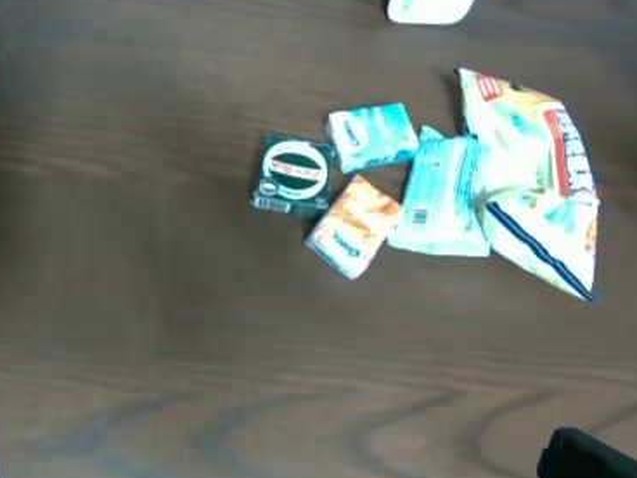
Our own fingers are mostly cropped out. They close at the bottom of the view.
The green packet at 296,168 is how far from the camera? about 48.2 cm
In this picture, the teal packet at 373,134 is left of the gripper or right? right
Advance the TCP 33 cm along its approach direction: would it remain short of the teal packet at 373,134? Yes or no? yes
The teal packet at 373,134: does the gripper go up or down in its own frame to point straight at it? down
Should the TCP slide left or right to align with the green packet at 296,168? right
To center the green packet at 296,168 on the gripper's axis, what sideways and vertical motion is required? 2.8 cm to the right and 6.8 cm down
